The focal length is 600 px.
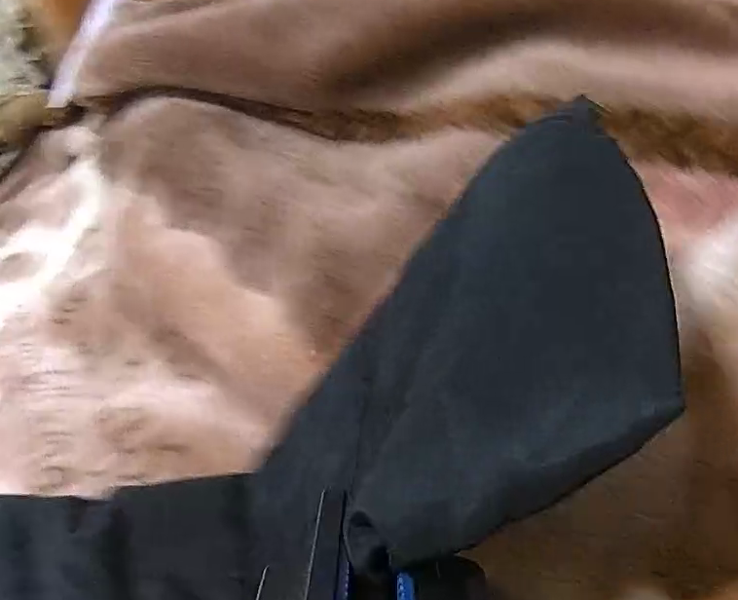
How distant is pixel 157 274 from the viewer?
0.38 m

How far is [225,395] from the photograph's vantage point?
1.047 feet

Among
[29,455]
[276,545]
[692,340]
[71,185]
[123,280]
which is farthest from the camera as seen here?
[71,185]

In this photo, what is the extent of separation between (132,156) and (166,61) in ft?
0.30

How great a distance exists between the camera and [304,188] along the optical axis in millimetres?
366

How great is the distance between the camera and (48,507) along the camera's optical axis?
0.759ft

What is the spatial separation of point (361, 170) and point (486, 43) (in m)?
0.12

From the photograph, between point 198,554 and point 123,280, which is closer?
point 198,554

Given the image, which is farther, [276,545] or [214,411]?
[214,411]

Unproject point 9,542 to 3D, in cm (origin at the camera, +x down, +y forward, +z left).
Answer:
(10.5, 22.1, 16.4)

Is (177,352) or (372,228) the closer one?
(372,228)

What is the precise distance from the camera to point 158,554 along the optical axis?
0.714 feet

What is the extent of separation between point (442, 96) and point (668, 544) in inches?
11.76

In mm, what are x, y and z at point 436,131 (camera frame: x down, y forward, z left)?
(-102, 352, -40)

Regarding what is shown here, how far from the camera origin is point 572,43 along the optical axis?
0.32m

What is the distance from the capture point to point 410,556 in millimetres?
90

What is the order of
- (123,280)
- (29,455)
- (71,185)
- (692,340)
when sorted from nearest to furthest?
(692,340) → (29,455) → (123,280) → (71,185)

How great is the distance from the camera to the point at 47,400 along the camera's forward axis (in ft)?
1.26

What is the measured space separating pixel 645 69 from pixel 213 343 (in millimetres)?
275

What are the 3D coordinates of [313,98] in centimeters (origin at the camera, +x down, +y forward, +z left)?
(-15.0, 43.1, 4.0)

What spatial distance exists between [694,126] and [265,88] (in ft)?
1.06

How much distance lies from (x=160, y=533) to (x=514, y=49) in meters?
0.33

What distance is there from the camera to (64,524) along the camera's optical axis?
0.734 feet
